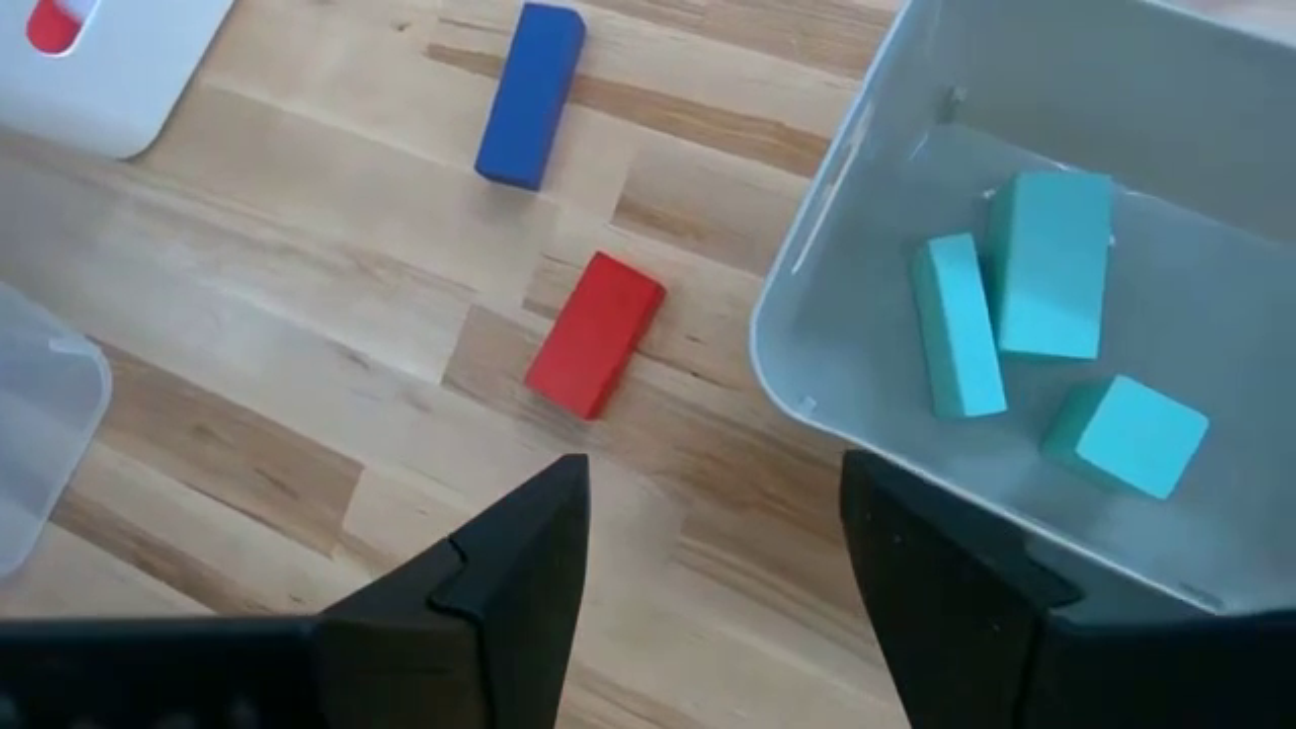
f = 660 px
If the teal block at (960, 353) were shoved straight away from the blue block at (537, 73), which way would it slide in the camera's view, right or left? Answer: Right
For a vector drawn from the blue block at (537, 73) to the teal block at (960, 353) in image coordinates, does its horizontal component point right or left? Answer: Right
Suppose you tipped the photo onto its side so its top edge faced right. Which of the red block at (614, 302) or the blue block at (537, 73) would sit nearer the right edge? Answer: The blue block
